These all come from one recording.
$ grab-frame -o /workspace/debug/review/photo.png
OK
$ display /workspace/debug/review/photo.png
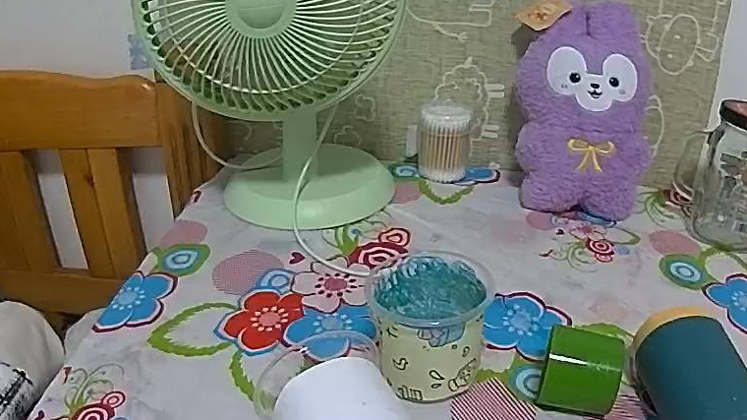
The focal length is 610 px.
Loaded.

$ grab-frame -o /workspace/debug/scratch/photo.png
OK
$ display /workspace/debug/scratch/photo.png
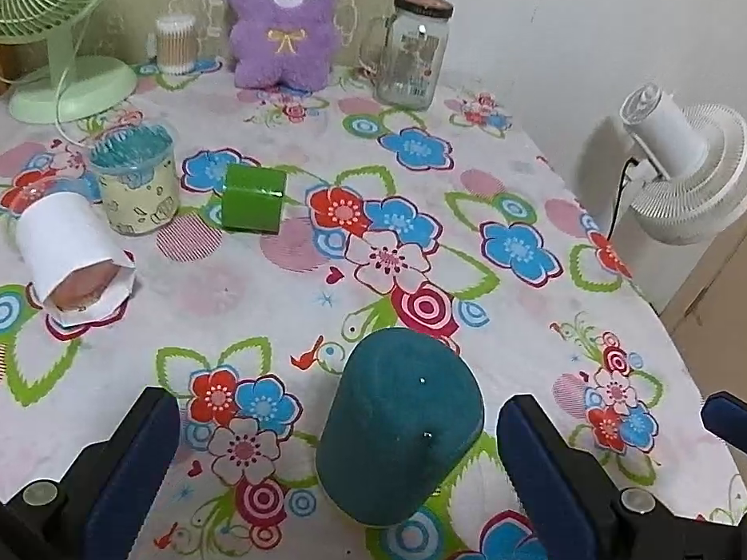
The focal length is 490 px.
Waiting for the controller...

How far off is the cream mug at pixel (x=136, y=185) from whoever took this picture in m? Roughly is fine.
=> 0.34
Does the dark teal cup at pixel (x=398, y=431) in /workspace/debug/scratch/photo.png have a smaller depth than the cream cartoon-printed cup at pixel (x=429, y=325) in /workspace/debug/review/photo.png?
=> yep
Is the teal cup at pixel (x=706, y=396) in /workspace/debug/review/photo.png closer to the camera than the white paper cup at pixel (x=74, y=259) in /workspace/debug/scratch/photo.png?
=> nope
